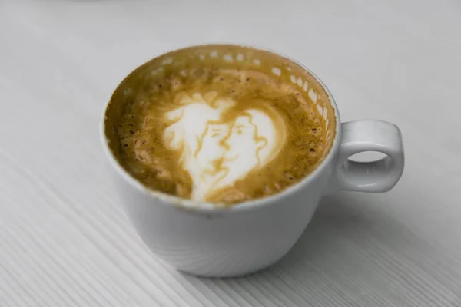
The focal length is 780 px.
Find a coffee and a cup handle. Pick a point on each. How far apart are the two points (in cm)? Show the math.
Coffee: at (220, 123), depth ≈ 33.2 cm
Cup handle: at (369, 170), depth ≈ 32.6 cm
Difference across the image ≈ 6.5 cm
Depth difference = 33.2 − 32.6 = 0.6 cm
Total distance = √(difference across the image² + depth difference²) = √(6.5² + 0.6²) = 6.5 cm
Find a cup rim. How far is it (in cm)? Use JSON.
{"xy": [214, 206], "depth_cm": 28.0}
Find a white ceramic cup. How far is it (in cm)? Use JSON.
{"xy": [260, 216], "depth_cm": 28.7}
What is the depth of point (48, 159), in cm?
38.1
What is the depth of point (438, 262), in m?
0.336
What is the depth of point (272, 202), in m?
0.284
